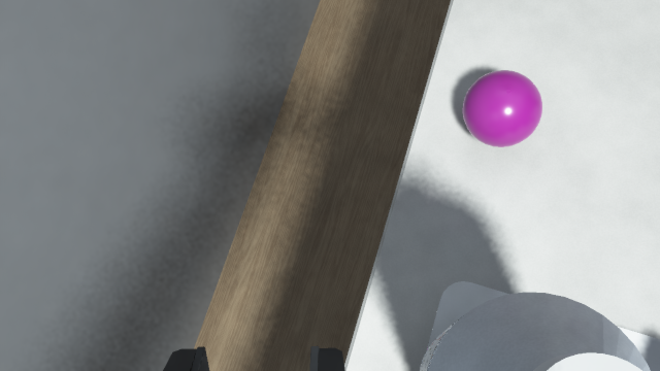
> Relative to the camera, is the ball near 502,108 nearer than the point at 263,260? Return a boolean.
True
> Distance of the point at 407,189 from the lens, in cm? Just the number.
32.6
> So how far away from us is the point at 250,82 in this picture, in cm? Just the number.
88.8
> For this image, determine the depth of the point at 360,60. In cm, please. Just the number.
107.1
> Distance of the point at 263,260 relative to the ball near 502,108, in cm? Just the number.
73.7
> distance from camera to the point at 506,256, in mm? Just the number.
307
